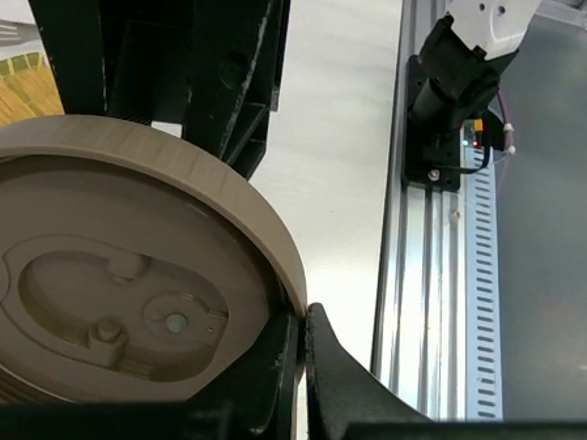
Query: Straight-line distance, the surface at (571,303) to the surface at (162,85)? Give it in mm. Digits only.
Result: 538
Query: Give an estimate of the distance between the surface at (293,125) and the surface at (147,358). Give it in mm. Digits only.
Result: 462
Query: Estimate the distance that separates the surface at (272,268) and the surface at (8,285). Give it in mm. Digits only.
Result: 78
Query: In terms of distance to the camera, which is greater: the surface at (162,85) or the surface at (272,268)?
Result: surface at (162,85)
